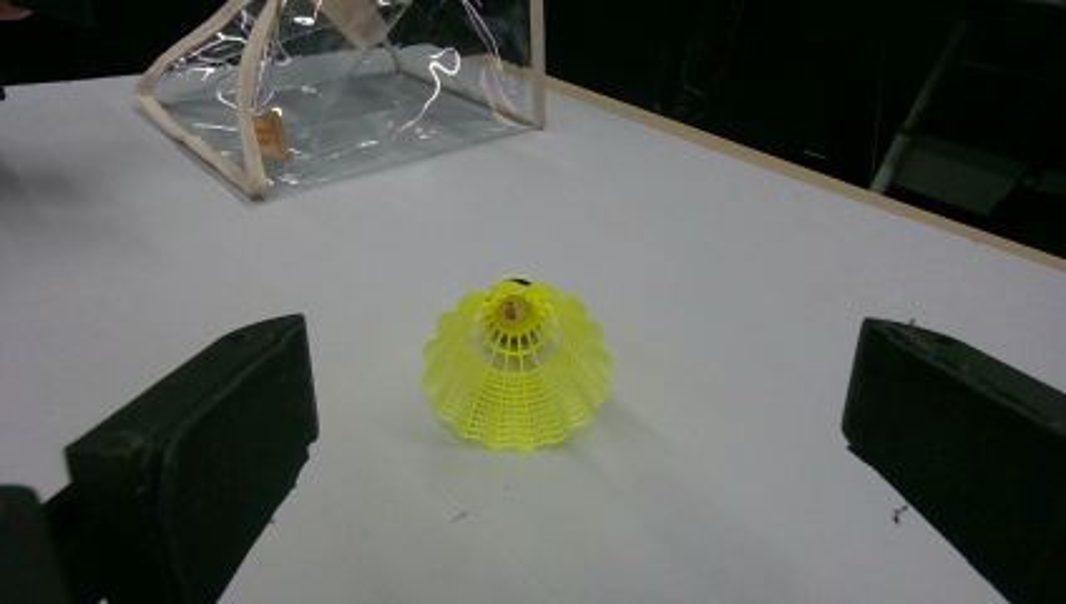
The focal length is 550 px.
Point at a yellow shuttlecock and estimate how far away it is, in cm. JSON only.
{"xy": [516, 356], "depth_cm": 23.3}
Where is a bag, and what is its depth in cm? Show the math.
Position in the image: (272, 94)
Opposite edges: (139, 99), (544, 99)
Apparent size = 544 - 139 = 405 px
Physical size ~ 31.7 cm
Distance from the camera = focal length * physical size / apparent size = 550 * 31.7 / 405 = 43.0 cm
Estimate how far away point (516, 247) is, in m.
0.312
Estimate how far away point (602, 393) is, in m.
0.195
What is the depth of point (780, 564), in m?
0.174
